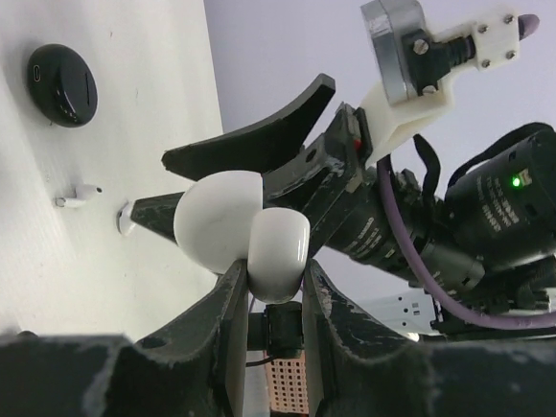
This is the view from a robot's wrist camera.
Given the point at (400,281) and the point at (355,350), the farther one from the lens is the point at (400,281).
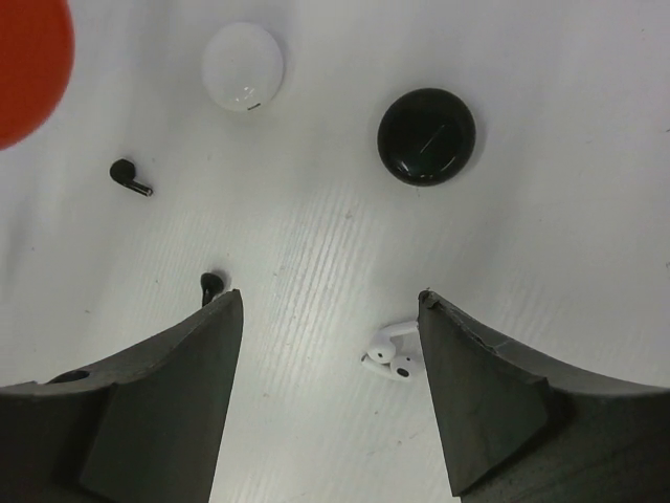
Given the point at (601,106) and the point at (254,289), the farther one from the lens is the point at (254,289).
